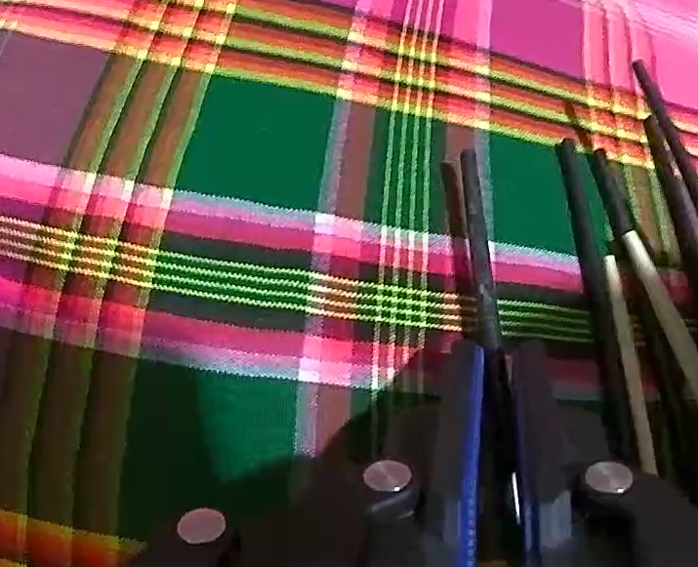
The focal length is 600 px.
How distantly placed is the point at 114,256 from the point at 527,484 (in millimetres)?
96

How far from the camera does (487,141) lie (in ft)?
0.525

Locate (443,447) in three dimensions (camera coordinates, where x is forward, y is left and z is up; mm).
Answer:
(90, -14, -26)

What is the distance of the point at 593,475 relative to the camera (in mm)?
77

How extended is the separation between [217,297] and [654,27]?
0.634ft

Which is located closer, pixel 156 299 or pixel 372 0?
pixel 156 299

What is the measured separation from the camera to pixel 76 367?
11.7 cm

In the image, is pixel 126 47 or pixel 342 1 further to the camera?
pixel 342 1

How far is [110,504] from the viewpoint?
0.109 meters

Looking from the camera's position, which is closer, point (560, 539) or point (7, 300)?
point (560, 539)

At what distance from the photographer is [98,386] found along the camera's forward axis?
0.116m

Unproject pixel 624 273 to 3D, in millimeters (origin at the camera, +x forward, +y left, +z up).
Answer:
(151, -74, 2)

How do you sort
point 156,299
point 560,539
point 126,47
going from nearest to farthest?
point 560,539 → point 156,299 → point 126,47

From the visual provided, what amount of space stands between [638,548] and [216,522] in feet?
0.182

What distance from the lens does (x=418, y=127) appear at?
6.18 inches

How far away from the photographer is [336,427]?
124 mm

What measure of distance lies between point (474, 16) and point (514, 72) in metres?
0.025

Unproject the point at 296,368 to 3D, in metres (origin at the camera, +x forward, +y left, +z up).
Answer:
(0.127, 0.012, -0.018)

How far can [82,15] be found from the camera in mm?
147

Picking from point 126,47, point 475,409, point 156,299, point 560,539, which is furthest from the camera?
point 126,47

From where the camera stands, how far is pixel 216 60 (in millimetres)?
151

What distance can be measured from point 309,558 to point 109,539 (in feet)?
0.192

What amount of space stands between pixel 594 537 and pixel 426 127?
0.383 ft
